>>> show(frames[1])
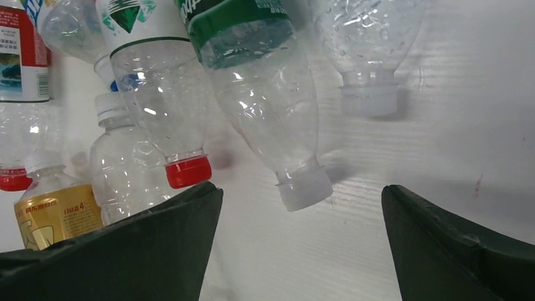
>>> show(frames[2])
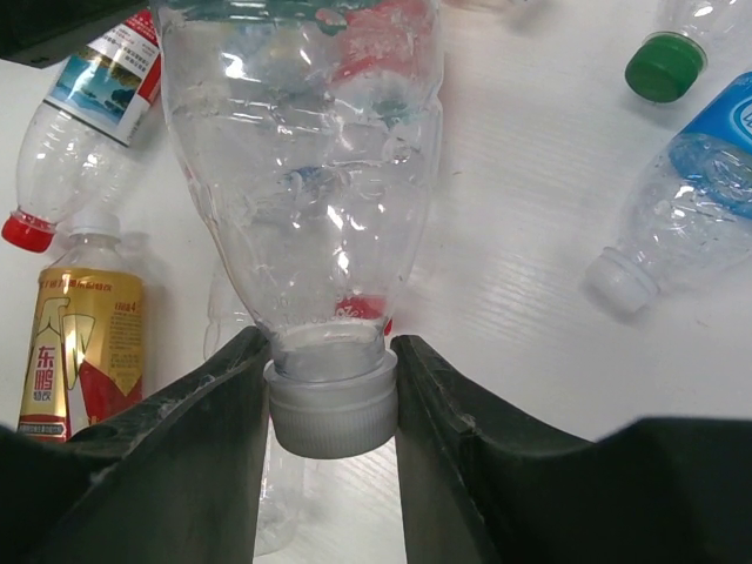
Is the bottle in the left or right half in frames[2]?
right
